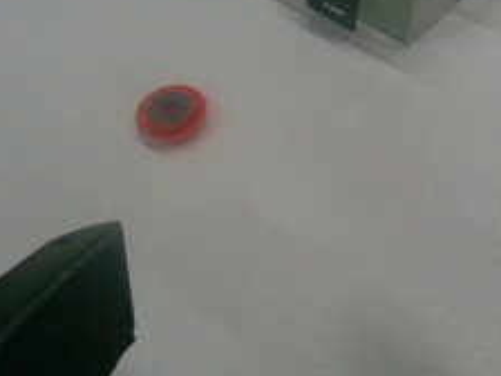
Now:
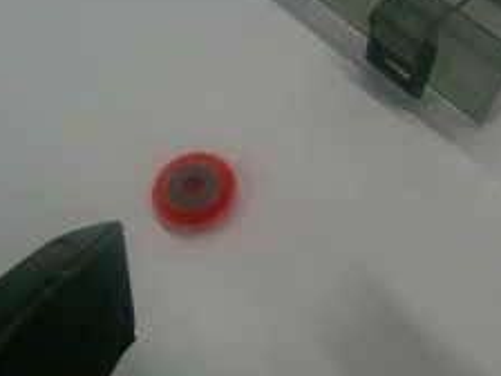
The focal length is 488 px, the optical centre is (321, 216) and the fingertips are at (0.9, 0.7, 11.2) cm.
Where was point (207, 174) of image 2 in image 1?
[181, 100]
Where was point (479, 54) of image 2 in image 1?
out of view
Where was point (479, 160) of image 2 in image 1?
[407, 72]
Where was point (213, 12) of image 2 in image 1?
out of view
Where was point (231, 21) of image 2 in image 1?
out of view
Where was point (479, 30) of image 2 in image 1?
out of view
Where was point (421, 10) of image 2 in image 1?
out of view
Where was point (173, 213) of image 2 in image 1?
[153, 130]
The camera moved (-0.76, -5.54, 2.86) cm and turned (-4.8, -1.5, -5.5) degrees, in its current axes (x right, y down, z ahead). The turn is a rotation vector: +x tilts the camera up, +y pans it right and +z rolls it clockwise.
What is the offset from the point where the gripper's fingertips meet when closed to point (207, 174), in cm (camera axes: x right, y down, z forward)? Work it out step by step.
In image 1: (181, 100)
Lens distortion: small
Without the rotation = (181, 100) rotated by (4.8, 1.5, 5.5) degrees = (205, 44)
Disparity in y = 44 - 174 = -130 px
Pixels from centre = 44 - 216 = -172 px
Depth = (focal length * move down - pixels from centre * move ahead) / disparity = (488 * (-5.54) - (-172) * 2.86) / (-130) = (-2703.52 - (-491.92)) / (-130) = -2211.6 / (-130) = 17.0 cm
Right of the camera = (x - centre x) * depth / focal length = (207 - 321) * 17.0 / 488 = -4.0 cm
Down from the camera = (y - centre y) * depth / focal length = (174 - 216) * 17.0 / 488 = -1.5 cm
From the fingertips = (right, down, depth) - fingertips = (-4.0, -1.5, 17.0) - (0.9, 0.7, 11.2) = (-4.9, -2.2, 5.8) cm
Would closing now pinch that exact spot? no
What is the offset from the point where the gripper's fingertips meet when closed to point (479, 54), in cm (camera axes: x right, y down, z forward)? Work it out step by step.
In image 1: out of view, so can't triangulate
Estimated depth: about 15.2 cm
Right of the camera = (x - centre x) * depth / focal length = (479 - 321) * 15.2 / 488 = 4.9 cm
Down from the camera = (y - centre y) * depth / focal length = (54 - 216) * 15.2 / 488 = -5.0 cm
From the fingertips = (right, down, depth) - fingertips = (4.9, -5.0, 15.2) - (0.9, 0.7, 11.2) = (4.0, -5.7, 4.0) cm
Would closing now pinch that exact spot? no
